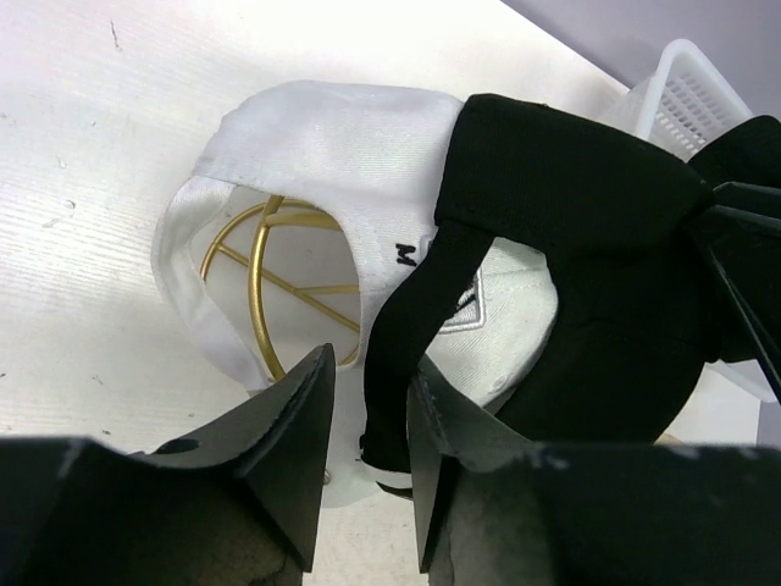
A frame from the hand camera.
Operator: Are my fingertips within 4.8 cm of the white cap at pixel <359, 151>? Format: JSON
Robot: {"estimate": false}
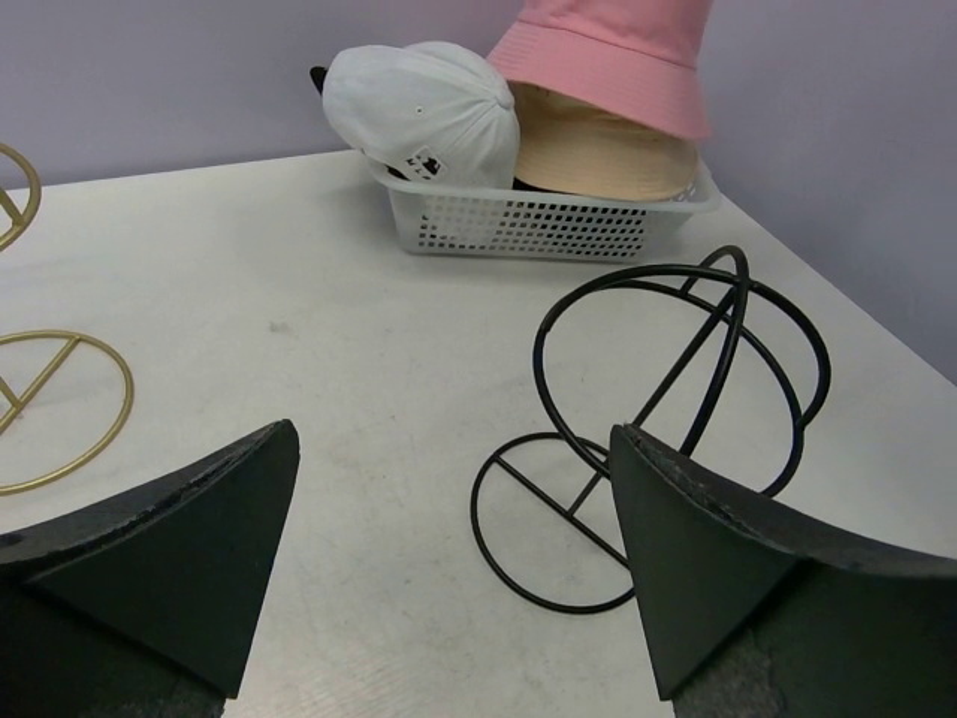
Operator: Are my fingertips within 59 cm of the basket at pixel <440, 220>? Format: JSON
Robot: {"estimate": true}
